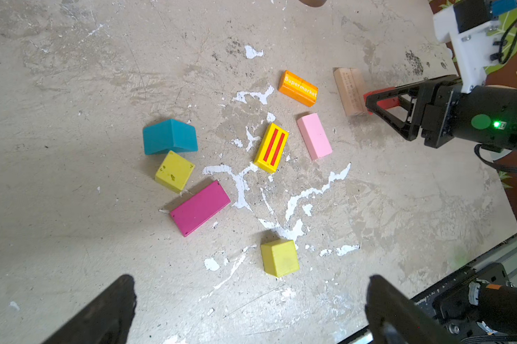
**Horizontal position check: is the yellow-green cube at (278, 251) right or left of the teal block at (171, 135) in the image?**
right

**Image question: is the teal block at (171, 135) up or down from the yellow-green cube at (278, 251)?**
up

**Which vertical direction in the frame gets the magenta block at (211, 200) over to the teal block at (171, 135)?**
up

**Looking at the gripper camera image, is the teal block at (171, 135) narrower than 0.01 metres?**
no

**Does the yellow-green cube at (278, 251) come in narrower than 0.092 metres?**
yes

